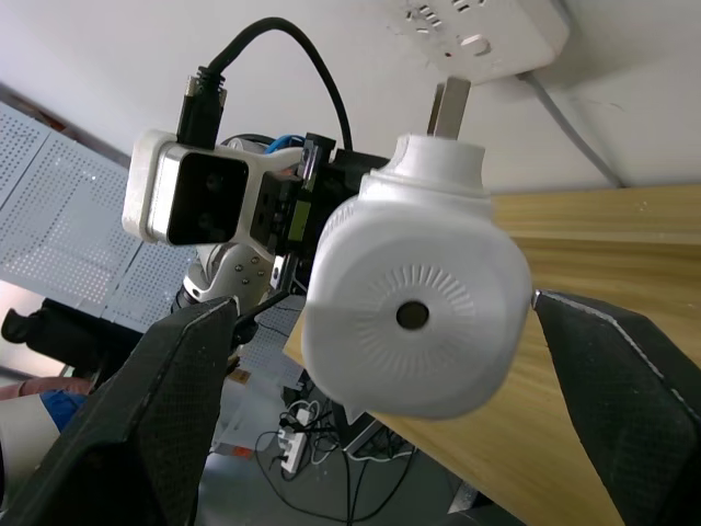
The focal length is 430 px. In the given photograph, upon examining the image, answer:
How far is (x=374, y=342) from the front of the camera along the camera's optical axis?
0.103 m

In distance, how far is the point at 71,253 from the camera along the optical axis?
4.032ft

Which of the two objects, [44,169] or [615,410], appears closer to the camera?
[615,410]

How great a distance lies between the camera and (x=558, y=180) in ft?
1.437

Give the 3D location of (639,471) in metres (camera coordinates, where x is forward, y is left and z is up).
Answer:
(0.067, -0.046, -0.034)

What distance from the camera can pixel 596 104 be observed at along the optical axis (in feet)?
1.060

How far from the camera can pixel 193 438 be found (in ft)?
0.244

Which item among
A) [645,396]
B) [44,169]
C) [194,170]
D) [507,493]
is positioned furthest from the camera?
[44,169]

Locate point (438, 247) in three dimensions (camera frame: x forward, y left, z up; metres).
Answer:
(0.096, -0.020, 0.003)

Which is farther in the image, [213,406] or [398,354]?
[398,354]

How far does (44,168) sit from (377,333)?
1.358m

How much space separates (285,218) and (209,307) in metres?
0.114

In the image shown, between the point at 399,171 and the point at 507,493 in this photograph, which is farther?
the point at 507,493

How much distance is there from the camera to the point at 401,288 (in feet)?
0.330

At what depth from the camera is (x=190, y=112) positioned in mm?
176

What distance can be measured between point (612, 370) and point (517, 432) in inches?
12.57

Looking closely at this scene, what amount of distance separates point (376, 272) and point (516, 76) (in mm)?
305

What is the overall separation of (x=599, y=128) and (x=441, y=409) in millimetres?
331

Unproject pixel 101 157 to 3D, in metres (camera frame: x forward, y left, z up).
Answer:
(1.223, 0.719, 0.298)

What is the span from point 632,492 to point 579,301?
0.112 ft

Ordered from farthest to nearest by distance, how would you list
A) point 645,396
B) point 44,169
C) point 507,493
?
point 44,169, point 507,493, point 645,396

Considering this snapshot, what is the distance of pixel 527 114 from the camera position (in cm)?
36.7

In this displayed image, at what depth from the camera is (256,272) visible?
12.95 inches
